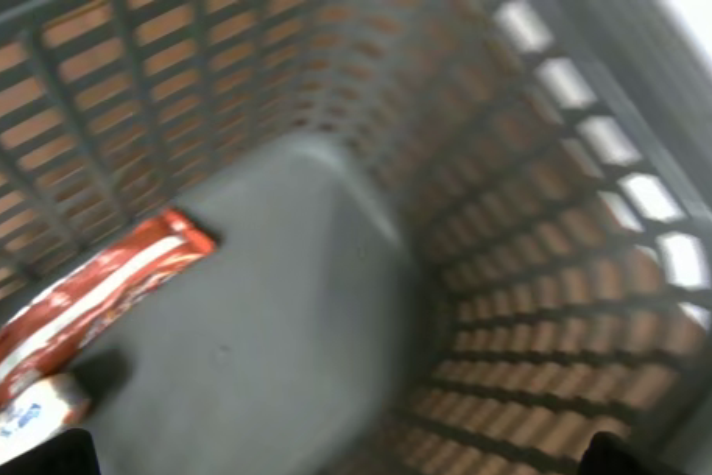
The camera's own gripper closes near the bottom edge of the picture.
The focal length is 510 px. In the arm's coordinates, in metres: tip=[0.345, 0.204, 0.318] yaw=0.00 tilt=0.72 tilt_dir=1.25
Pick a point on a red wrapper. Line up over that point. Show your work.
Red wrapper: at (74, 310)
Where the gripper would land: (226, 409)
Offset right in the image: about -0.104 m
Offset up in the image: about 0.064 m
Image right, in the arm's axes = (cos(yaw), sin(yaw)) = (cos(0.00), sin(0.00)) = (1.000, 0.000)
Image up, in the arm's axes = (-sin(yaw), cos(yaw)) = (0.000, 1.000)
Move = offset right * image right + offset up * image up = -0.104 * (1.000, 0.000) + 0.064 * (0.000, 1.000) = (-0.104, 0.064) m
Goal = tip + move = (0.345, 0.204) + (-0.104, 0.064) = (0.241, 0.268) m
Distance to move = sqrt((-0.104)^2 + 0.064^2) = 0.122 m
Lined up to begin with (within 0.02 m)? 0.122 >= 0.02, so no
